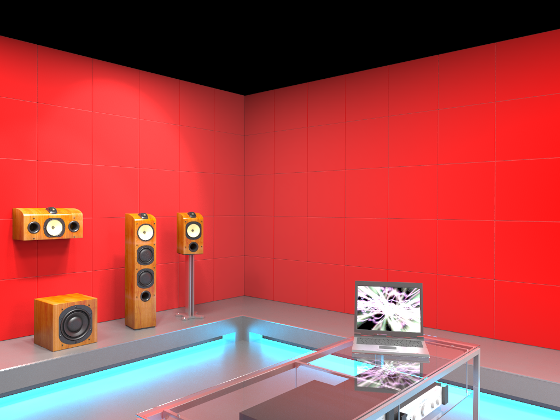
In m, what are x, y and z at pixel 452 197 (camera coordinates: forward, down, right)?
(4.32, -0.11, 1.54)

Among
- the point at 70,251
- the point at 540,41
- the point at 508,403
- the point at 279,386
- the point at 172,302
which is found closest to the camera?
the point at 279,386

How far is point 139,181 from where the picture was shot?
4.94 meters

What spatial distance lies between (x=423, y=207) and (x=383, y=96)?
1173 mm

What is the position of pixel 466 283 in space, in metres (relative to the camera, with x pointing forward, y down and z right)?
(4.24, 0.64, 1.63)

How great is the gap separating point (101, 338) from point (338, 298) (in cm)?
237

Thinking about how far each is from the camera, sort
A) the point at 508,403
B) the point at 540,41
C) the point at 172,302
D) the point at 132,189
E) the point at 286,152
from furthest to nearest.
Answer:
the point at 286,152
the point at 172,302
the point at 132,189
the point at 540,41
the point at 508,403

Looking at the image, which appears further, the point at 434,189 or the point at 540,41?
the point at 434,189

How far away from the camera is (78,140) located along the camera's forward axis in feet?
14.6

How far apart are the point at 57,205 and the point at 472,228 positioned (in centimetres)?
366

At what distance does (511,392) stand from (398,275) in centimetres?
160

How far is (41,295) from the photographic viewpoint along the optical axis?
421 cm

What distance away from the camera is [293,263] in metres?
5.53

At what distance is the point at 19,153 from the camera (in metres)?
4.08

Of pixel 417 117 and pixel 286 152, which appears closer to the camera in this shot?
pixel 417 117

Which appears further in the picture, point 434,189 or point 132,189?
point 132,189

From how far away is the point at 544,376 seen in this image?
10.4 feet

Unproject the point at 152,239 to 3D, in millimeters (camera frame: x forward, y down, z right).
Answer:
(4427, 267, -1166)

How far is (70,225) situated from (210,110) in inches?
83.0

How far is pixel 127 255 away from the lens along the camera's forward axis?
4.45 meters

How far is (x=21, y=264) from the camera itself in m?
4.09

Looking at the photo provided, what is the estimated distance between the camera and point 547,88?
3821 millimetres

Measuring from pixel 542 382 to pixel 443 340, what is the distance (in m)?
1.21
